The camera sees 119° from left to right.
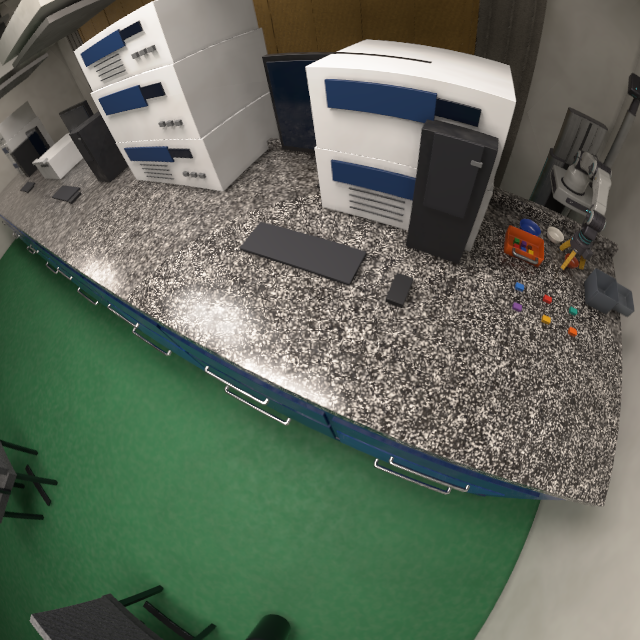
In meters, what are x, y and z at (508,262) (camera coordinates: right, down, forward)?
(0.699, -0.213, 0.977)

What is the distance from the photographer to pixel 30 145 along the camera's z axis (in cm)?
221.5

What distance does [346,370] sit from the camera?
856 millimetres

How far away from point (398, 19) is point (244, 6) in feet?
4.477

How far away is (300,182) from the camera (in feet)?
4.251

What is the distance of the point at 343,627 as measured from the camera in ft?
3.477

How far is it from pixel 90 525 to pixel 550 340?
9.232 feet

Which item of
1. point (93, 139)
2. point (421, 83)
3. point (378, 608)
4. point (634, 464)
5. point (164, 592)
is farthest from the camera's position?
point (93, 139)

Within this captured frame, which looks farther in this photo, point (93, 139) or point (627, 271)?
point (93, 139)

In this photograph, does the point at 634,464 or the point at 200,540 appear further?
the point at 200,540

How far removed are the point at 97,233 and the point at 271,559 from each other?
6.701 feet

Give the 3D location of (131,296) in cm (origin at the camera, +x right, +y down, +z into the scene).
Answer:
(-76.9, -9.6, 108.8)

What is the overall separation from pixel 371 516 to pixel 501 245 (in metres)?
1.444

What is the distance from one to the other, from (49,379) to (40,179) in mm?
2295

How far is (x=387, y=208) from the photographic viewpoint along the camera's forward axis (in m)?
1.030

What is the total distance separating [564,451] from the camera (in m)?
0.645

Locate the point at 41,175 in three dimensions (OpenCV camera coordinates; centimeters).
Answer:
(-331.4, -171.9, 228.1)

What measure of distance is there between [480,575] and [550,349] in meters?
1.356

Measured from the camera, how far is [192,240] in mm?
1192

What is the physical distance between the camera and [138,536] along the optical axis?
136.9 centimetres

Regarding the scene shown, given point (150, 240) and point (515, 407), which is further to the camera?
point (150, 240)

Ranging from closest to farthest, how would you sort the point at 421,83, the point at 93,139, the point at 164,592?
the point at 421,83 → the point at 164,592 → the point at 93,139

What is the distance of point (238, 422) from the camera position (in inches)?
67.36
